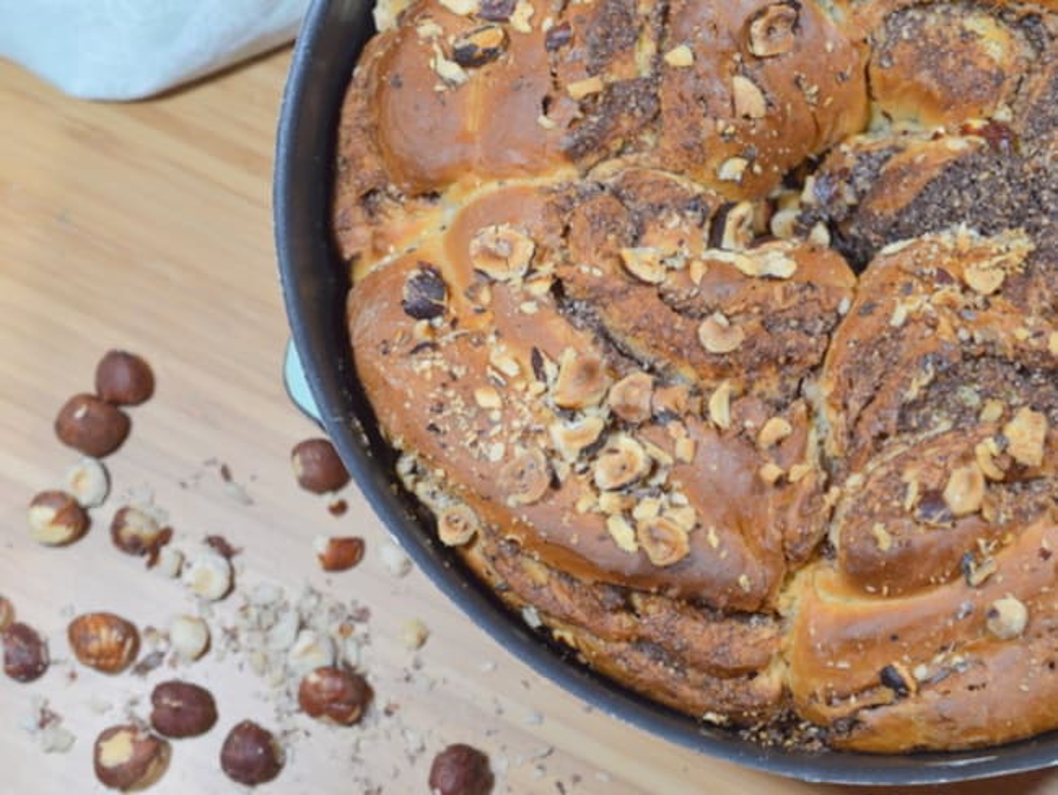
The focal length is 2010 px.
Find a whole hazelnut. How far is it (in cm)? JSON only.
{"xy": [91, 426], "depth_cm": 46.8}
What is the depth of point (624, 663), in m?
0.388
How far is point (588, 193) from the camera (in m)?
0.376
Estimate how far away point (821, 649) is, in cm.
37.3
